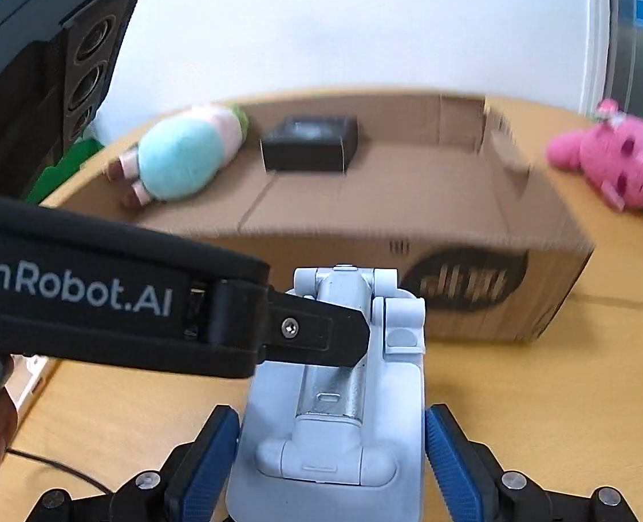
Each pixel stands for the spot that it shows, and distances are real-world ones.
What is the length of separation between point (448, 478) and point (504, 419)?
0.11 m

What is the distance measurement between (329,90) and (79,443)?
89.5cm

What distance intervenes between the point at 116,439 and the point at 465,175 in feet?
1.36

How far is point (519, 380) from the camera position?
17.9cm

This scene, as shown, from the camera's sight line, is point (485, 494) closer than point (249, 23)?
Yes

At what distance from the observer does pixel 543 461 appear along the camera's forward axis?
13.7 centimetres

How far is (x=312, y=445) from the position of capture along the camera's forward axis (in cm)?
8.5

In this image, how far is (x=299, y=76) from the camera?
2.910 ft

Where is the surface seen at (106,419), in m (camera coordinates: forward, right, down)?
(0.188, -0.147, 0.100)

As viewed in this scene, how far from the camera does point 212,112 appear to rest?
16.46 inches

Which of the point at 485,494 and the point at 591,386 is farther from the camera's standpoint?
the point at 591,386

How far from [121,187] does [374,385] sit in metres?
0.39

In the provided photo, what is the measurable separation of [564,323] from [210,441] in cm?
24.0

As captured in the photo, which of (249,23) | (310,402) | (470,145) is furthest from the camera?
(249,23)

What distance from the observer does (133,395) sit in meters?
0.20

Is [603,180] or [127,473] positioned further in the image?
[603,180]

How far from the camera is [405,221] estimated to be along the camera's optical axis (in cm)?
31.1

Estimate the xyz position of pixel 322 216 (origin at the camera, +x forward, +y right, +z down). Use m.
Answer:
(0.332, 0.001, -0.042)

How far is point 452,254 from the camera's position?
15.9 centimetres

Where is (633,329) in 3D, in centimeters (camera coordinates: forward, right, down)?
(19.1, 24.2, 4.1)

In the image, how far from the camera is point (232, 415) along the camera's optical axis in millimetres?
98

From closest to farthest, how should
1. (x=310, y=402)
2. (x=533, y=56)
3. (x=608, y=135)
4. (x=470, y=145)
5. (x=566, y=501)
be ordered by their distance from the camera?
(x=566, y=501) < (x=310, y=402) < (x=608, y=135) < (x=470, y=145) < (x=533, y=56)

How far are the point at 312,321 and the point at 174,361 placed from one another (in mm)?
39
